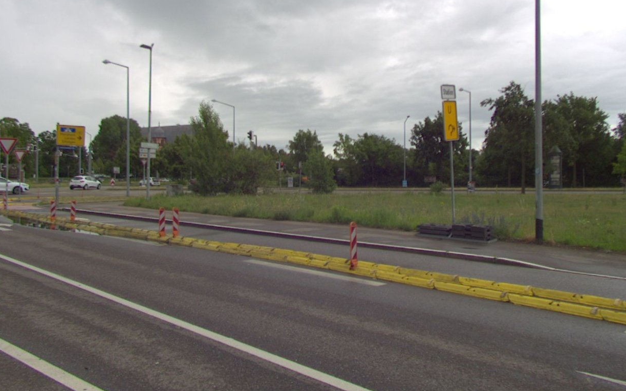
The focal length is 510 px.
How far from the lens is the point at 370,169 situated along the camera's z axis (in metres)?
79.2

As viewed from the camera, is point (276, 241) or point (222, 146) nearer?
point (276, 241)

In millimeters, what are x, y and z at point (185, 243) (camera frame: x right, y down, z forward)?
(-2867, 1049, 11516)

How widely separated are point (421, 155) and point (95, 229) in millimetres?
63658

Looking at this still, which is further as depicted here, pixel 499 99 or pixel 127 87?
pixel 499 99

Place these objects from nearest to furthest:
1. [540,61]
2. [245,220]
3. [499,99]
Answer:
[540,61]
[245,220]
[499,99]

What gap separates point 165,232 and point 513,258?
9.36 m

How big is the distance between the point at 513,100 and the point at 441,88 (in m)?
40.2

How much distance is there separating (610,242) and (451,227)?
3222 millimetres

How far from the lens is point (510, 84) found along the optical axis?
48927 millimetres

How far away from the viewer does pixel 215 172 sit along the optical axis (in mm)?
32481

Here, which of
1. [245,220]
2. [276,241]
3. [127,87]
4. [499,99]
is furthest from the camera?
[499,99]

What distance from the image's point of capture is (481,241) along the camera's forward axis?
37.0 feet

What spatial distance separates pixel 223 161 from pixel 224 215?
51.8 ft

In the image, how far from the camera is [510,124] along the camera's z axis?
1884 inches

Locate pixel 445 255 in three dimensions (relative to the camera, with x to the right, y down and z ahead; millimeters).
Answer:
(2545, 1124, 9945)

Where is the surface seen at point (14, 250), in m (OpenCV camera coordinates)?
(-5.86, 1.05, 10.03)

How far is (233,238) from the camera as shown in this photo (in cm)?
1326

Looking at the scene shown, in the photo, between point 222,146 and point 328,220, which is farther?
point 222,146

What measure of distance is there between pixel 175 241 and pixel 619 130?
81.3 metres

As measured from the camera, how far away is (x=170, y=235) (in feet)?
42.1

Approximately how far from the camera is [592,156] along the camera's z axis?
2912 inches

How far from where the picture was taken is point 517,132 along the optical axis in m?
47.6
